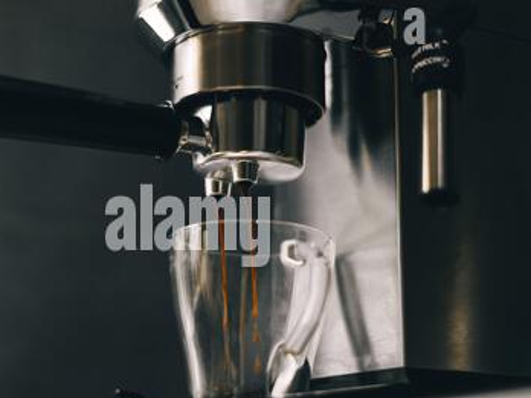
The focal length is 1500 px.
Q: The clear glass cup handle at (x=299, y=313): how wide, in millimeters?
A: 14 mm
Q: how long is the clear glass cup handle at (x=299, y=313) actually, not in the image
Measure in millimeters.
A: 71 mm
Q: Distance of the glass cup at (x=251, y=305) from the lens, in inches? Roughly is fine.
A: 27 in
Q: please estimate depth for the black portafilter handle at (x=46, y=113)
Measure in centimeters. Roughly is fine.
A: 67 cm
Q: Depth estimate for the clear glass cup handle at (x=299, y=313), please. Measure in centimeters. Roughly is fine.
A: 69 cm
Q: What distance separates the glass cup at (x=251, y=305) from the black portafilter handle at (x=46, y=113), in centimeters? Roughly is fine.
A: 13 cm
